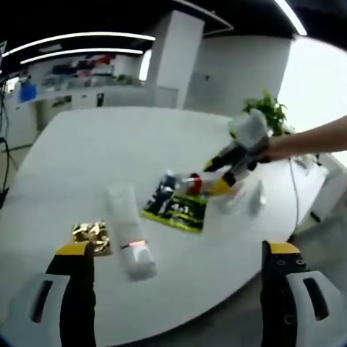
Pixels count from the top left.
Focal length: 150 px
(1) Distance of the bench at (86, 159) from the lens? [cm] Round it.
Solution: 38 centimetres
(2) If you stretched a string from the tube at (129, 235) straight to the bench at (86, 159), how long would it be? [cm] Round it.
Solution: 29 centimetres
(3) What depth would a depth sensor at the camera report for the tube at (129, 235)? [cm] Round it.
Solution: 20 centimetres
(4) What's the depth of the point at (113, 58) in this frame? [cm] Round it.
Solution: 375 centimetres
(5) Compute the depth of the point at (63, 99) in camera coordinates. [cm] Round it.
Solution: 306 centimetres
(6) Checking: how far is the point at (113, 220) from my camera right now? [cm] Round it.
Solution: 25 centimetres
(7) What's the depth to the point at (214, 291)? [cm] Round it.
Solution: 17 centimetres
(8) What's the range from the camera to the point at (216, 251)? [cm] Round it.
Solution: 23 centimetres
